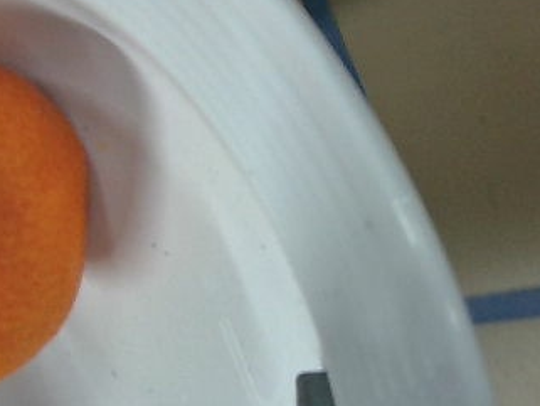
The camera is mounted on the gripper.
Input: Which is closer to the camera if you compare the spot at [138, 22] and the spot at [84, 381]?
Output: spot at [138, 22]
Input: Determine whether the spot at [177, 194] is located at a distance greater than 0.2 m from the camera. Reply YES or NO.
Output: NO
Input: Estimate how far the spot at [177, 194] lies from the spot at [138, 22] in the physical scene. (Unit: m)
Output: 0.053
Input: From where this photo was taken, how far away is the spot at [103, 325] (m)?
Output: 0.200
Input: Quick check: how far is the spot at [204, 101] from the spot at [84, 381] (m)?
Output: 0.117
Input: Compare the depth of the spot at [204, 101] and the spot at [402, 12]. Which is farther?
Output: spot at [402, 12]
Input: Looking at this photo, what's the depth of the spot at [535, 319] (m)?
Output: 0.241
